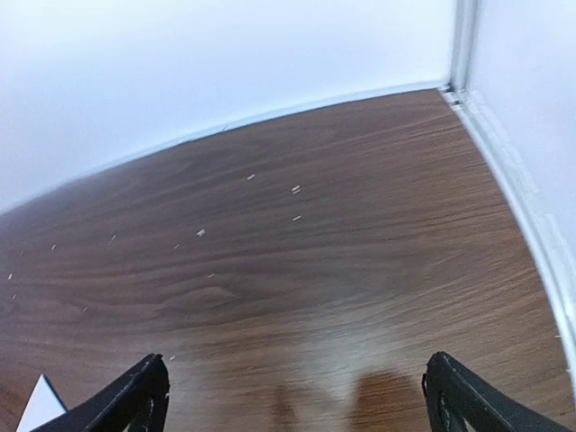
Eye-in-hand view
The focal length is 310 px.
Which is further into the scene, the spot at <474, 130> or the spot at <169, 155>? Looks like the spot at <169, 155>.
Find the distance between the spot at <161, 218> and the camera. Give it in meters. The depth is 0.343 meters.
The spot at <272, 242> closer than the spot at <192, 349>? no
What's the straight distance from the spot at <474, 130> over to the spot at <272, 242>? Give it in meters. I get 0.273 meters.
How far off is the spot at <444, 22> from whoever took this picture? Give it in meters. The spot at <444, 22> sits about 0.314 meters away.
